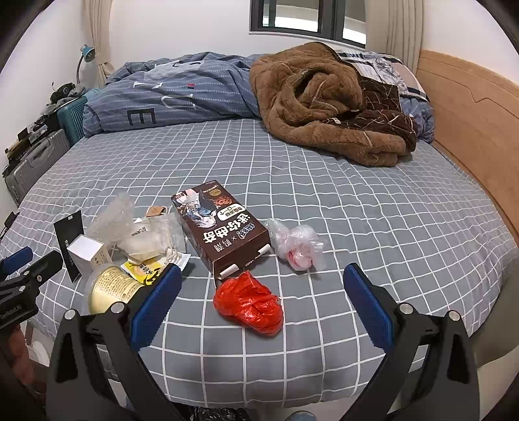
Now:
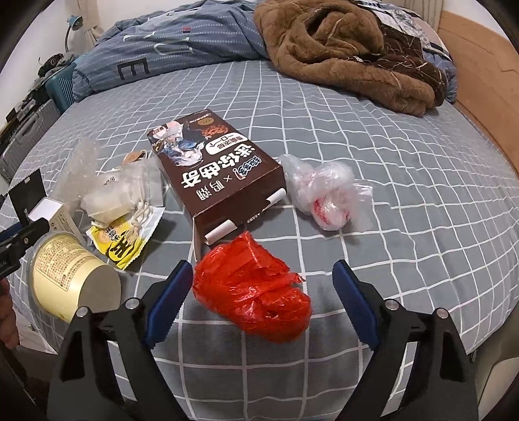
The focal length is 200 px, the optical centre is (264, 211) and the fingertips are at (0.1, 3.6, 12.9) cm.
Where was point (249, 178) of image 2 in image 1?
[247, 238]
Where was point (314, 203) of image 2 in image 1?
[288, 253]
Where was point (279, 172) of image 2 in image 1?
[266, 233]
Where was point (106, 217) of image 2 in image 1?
[142, 257]
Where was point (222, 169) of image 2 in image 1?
[229, 231]
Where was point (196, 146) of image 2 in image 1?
[210, 213]
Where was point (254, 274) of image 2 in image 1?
[251, 291]
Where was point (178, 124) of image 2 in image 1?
[195, 192]
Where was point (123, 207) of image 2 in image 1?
[156, 251]
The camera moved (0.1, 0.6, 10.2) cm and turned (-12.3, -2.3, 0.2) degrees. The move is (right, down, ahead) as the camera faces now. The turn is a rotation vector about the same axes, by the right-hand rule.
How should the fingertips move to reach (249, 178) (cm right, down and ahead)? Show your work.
Match in image 1: (247, 238)
Lens distortion: small
Corrected for the turn = (247, 238) rotated by (12.3, 2.3, -0.2) degrees = (255, 195)
Disparity in y = 195 - 178 = 17 px
Pixels from centre = 195 - 211 = -16 px
Depth = (focal length · move down - pixels from centre · move ahead) / disparity = (200 · 0.6 - (-16) · 10.2) / 17 = (120 - (-163.2)) / 17 = 283.2 / 17 = 16.7 cm
Right of the camera = (x - centre x) · depth / focal length = (249 - 264) · 16.7 / 200 = -1.3 cm
Down from the camera = (y - centre y) · depth / focal length = (178 - 211) · 16.7 / 200 = -2.8 cm
Offset = (right, down, depth) - fingertips = (-1.3, -2.8, 16.7) - (0.1, 3.6, 12.9) = (-1.4, -6.4, 3.8) cm
Would the fingertips close on that exact spot? no
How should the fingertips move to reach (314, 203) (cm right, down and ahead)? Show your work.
Match in image 1: (288, 253)
Lens distortion: small
Corrected for the turn = (288, 253) rotated by (12.3, 2.3, -0.2) degrees = (296, 209)
Disparity in x = 296 - 314 = -18 px
Pixels from centre = 296 - 264 = 32 px
Depth = (focal length · move right - pixels from centre · move ahead) / disparity = (200 · 0.1 - 32 · 10.2) / (-18) = (20 - 326.4) / (-18) = -306.4 / (-18) = 17.0 cm
Right of the camera = (x - centre x) · depth / focal length = (314 - 264) · 17.0 / 200 = 4.2 cm
Down from the camera = (y - centre y) · depth / focal length = (203 - 211) · 17.0 / 200 = -0.7 cm
Offset = (right, down, depth) - fingertips = (4.2, -0.7, 17.0) - (0.1, 3.6, 12.9) = (4.1, -4.3, 4.1) cm
Would the fingertips close on that exact spot? no
